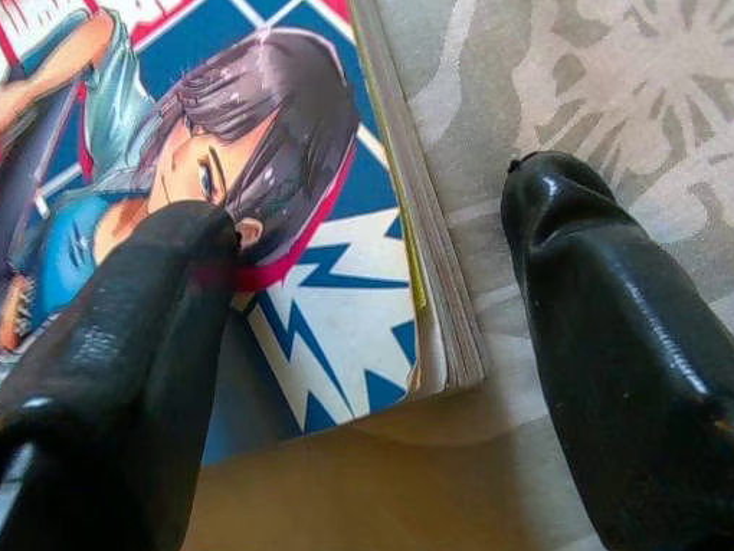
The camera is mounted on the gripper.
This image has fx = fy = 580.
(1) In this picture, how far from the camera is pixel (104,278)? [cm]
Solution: 6.5
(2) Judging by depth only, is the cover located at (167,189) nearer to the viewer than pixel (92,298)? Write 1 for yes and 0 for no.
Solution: 0
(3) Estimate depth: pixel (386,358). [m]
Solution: 0.091
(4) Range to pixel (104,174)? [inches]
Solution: 5.1
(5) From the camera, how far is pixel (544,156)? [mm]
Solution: 90
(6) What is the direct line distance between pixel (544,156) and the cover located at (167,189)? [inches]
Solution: 3.0
